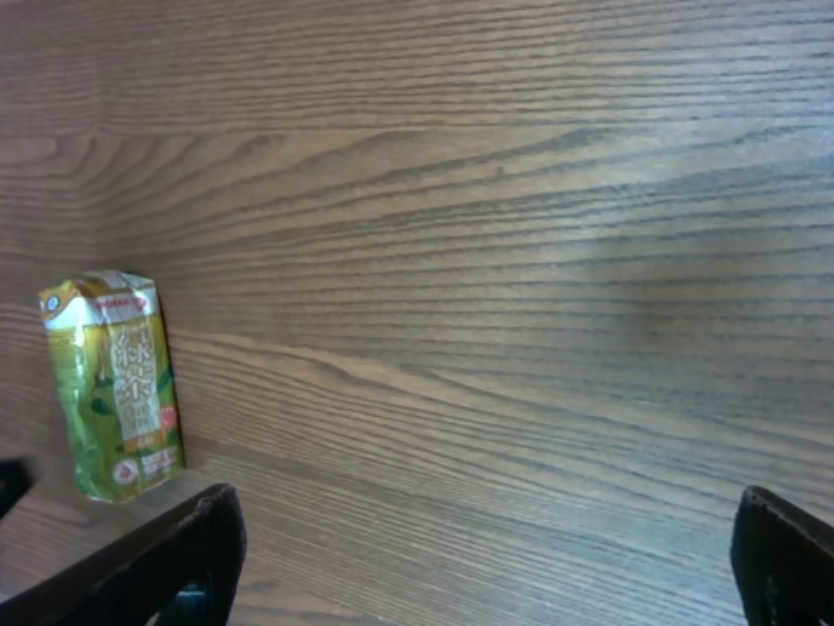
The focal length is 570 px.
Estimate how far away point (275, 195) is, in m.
0.315
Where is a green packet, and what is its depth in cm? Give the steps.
Pixel: (101, 315)
Endpoints: (93, 272), (137, 493)
Span in the image = √((137 - 93)² + (493 - 272)²) = 225 px
Actual span ≈ 13.8 cm
Distance from the camera = focal length · actual span / span in the image = 570 · 13.8 / 225 = 35.0 cm
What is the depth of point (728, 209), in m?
0.227
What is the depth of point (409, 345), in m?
0.297
